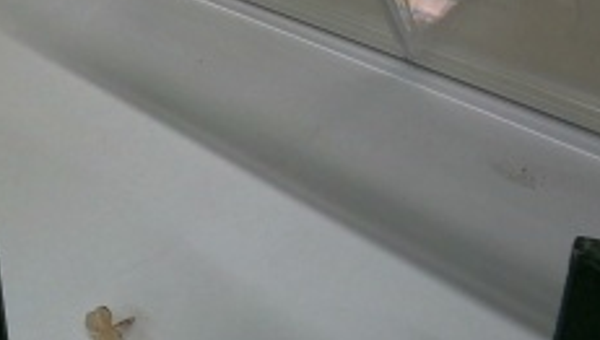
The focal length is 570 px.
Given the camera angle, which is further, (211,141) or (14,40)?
(14,40)

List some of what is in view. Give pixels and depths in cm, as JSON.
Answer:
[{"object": "short stem", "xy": [107, 330], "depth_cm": 13.4}]

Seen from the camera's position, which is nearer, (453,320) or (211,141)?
(453,320)

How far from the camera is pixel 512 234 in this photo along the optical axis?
0.486ft

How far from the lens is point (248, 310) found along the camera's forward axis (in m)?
0.138

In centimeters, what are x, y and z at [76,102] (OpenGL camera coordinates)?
(-7.8, 2.4, -19.2)

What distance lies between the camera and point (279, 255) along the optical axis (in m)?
0.148

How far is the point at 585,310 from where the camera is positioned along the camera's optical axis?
0.079 m

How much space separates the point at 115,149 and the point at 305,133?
6.0 centimetres

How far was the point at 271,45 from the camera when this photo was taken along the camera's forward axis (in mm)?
203

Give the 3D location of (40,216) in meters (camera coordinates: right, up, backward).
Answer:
(-0.078, -0.014, -0.161)

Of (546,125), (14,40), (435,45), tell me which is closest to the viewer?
(546,125)

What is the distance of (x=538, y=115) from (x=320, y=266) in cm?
7.9

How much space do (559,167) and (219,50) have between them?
0.114m

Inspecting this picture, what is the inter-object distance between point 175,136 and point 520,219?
0.102m

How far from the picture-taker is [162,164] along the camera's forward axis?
0.171m

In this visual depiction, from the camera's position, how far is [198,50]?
8.04 inches

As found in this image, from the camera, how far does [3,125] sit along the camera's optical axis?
0.615 ft
